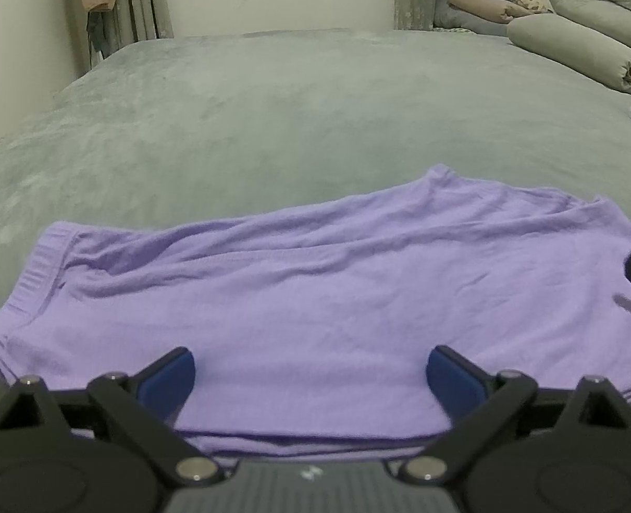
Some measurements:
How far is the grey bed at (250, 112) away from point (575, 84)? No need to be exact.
750 mm
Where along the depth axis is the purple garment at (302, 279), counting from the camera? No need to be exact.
189 mm
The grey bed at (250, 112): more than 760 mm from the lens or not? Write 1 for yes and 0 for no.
0
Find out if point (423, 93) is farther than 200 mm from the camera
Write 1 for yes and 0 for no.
1
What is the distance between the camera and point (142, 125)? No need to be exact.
408 mm
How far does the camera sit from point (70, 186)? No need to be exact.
291 mm
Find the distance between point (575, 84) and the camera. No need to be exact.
667 mm
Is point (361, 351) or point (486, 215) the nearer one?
Point (361, 351)
